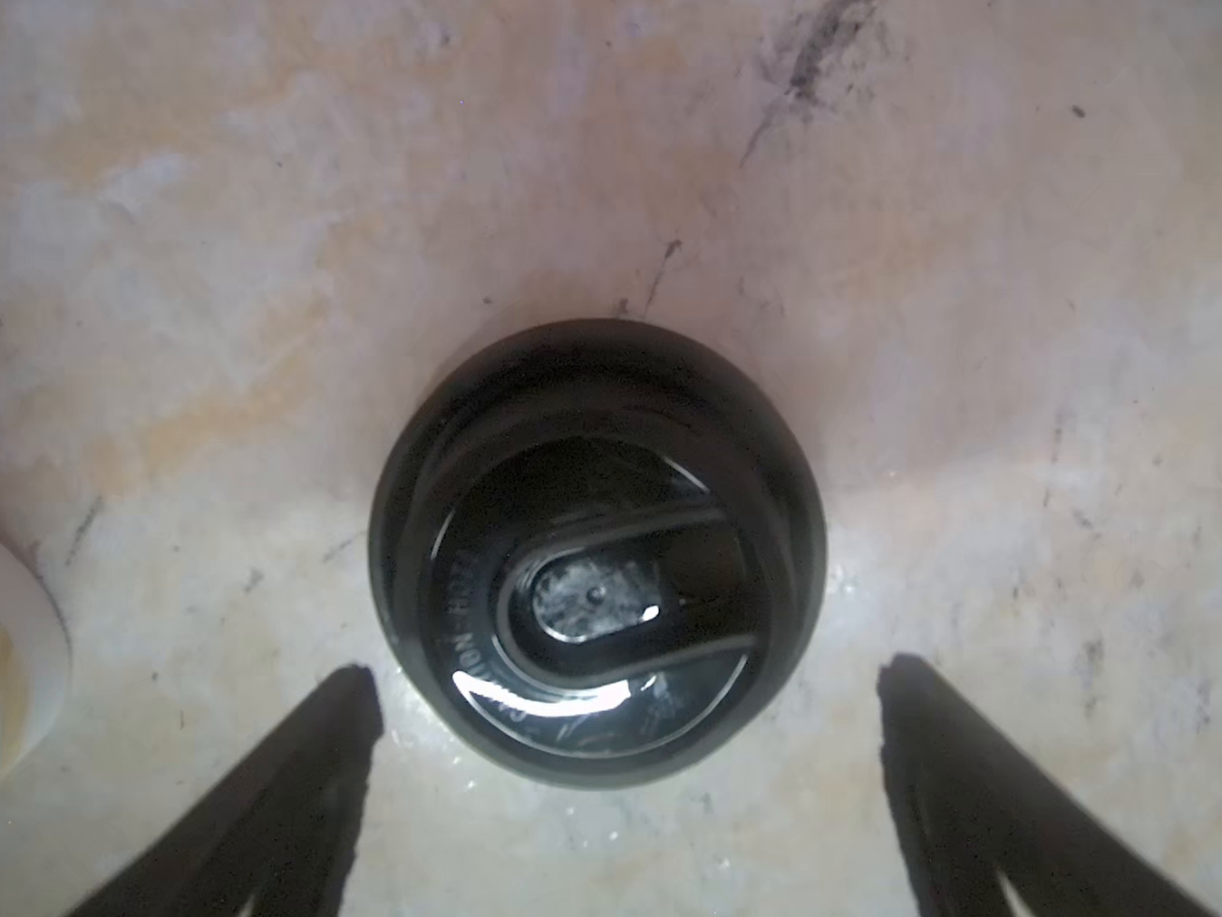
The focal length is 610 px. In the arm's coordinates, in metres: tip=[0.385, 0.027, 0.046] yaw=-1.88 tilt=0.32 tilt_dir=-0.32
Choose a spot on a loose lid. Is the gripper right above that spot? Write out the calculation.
Loose lid: at (598, 551)
Going straight down, the gripper lands at: (625, 666)
Error right in the picture: about -0.005 m
Error up in the picture: about 0.019 m
Picture right, in the arm's axes = (cos(yaw), sin(yaw)) = (cos(-1.88), sin(-1.88)) = (-0.304, -0.953)
Picture up, in the arm's axes = (-sin(yaw), cos(yaw)) = (0.953, -0.304)
Move = error right * picture right + error up * picture up = -0.005 * (-0.304, -0.953) + 0.019 * (0.953, -0.304) = (0.020, -0.001) m
Target = tip + move = (0.385, 0.027) + (0.020, -0.001) = (0.405, 0.026) m
Length of the move = sqrt(0.020^2 + (-0.001)^2) = 0.02002 m
Lined up (within 0.02 m)? 0.02002 >= 0.02, so no
